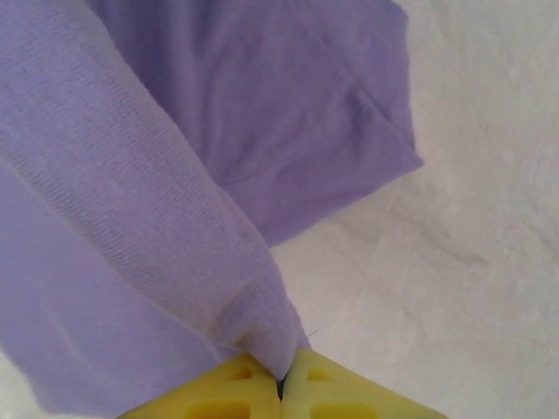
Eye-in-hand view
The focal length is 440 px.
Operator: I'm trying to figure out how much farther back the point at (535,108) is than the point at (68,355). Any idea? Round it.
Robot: 0.12 meters
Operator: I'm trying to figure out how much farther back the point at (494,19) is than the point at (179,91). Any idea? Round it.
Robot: 0.07 meters
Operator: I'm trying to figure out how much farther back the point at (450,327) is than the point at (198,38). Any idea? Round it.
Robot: 0.08 meters
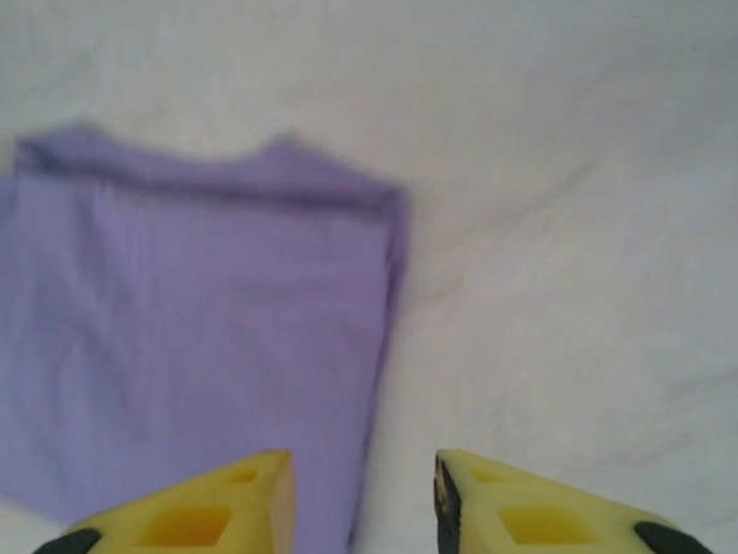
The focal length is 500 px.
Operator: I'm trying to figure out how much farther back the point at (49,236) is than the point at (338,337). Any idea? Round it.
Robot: 0.05 meters
